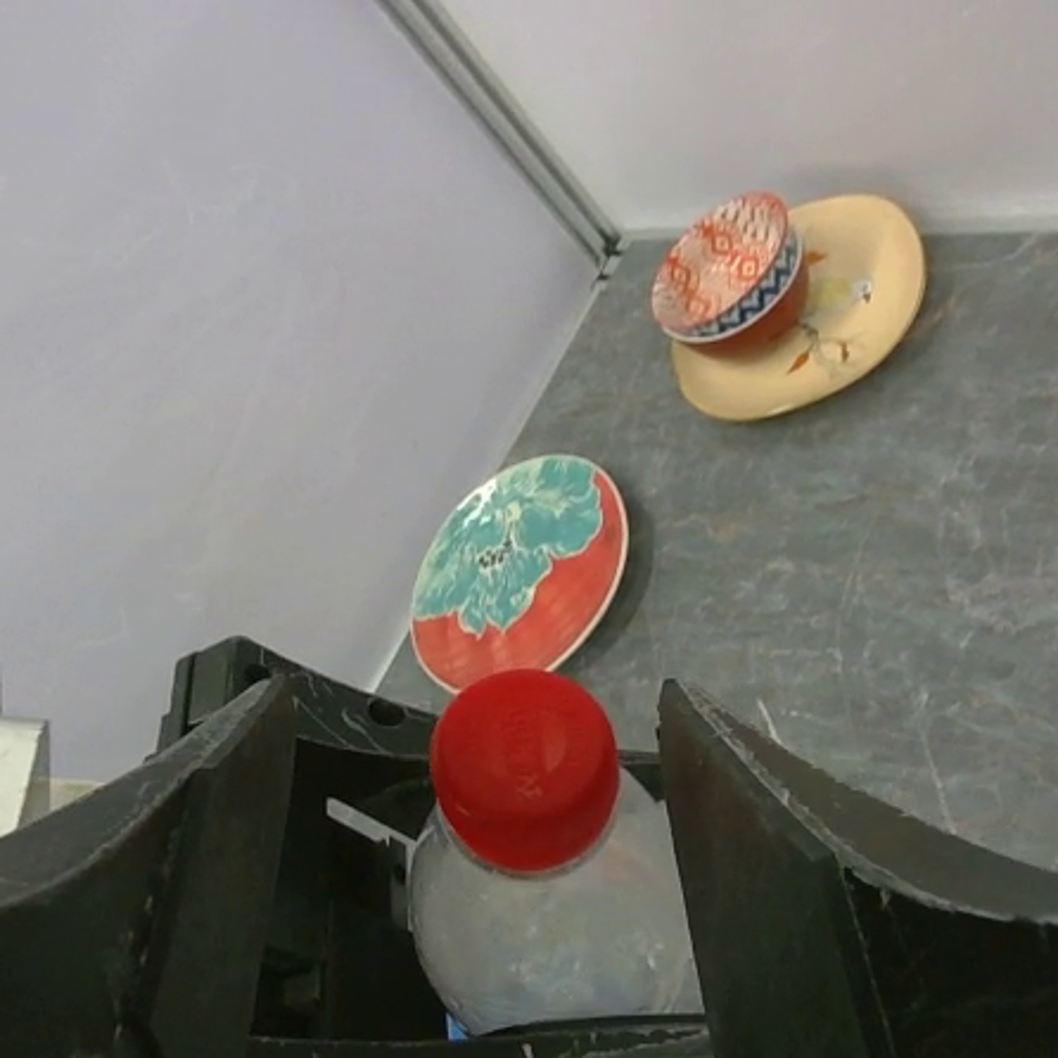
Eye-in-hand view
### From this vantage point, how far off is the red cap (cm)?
It's roughly 15.4 cm from the lens.

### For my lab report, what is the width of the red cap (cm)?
Looks like 3.1 cm.

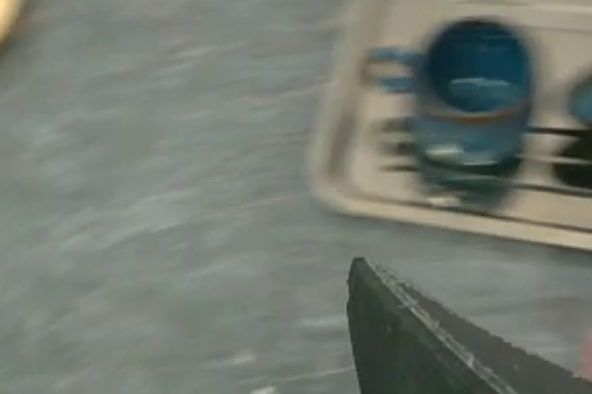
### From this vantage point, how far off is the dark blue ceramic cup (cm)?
It's roughly 53.4 cm from the lens.

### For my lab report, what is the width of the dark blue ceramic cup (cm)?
Looks like 8.1 cm.

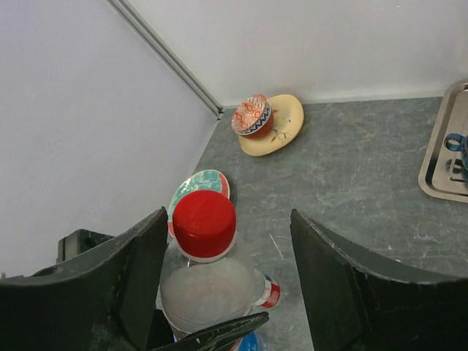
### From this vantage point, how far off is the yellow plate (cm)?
It's roughly 78.1 cm from the lens.

